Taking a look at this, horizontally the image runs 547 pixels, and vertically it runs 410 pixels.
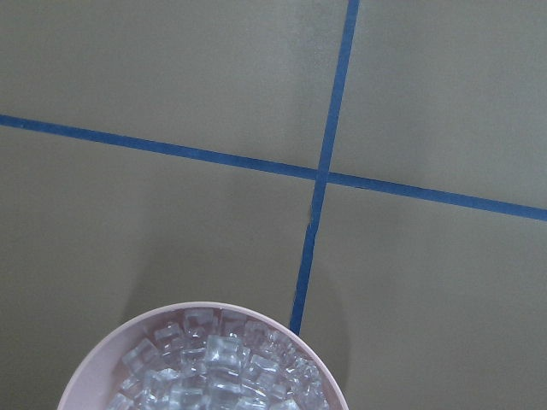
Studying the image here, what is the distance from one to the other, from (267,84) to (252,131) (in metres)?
0.046

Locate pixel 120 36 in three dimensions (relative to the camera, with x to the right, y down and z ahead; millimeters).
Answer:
(-148, -162, 381)

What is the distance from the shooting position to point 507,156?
0.357 metres

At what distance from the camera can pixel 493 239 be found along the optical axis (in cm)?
35.2

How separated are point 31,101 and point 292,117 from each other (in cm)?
25.2

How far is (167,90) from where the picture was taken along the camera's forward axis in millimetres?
375

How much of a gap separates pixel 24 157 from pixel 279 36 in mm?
269

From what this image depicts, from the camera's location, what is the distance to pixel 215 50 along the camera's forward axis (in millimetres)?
376

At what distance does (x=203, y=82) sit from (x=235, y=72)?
3.1cm

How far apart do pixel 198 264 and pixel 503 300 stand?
27.4 centimetres

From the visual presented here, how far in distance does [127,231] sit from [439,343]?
29.8cm

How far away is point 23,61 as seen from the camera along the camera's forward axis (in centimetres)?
38.3

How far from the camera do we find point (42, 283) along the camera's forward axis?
365mm

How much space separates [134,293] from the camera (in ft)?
1.184

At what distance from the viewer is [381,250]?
0.355 meters

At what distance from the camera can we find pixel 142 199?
368mm

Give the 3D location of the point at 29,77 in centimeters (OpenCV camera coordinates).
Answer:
(-23.8, -12.3, 38.2)

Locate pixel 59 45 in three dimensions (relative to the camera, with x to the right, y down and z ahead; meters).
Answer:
(-0.209, -0.154, 0.383)
